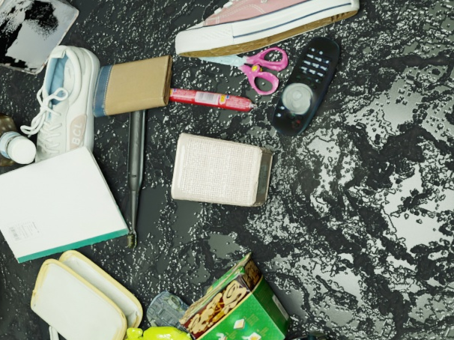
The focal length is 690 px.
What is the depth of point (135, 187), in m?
1.000
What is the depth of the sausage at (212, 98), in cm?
97.3
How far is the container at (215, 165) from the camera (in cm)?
92.2
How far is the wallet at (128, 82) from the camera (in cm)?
100.3
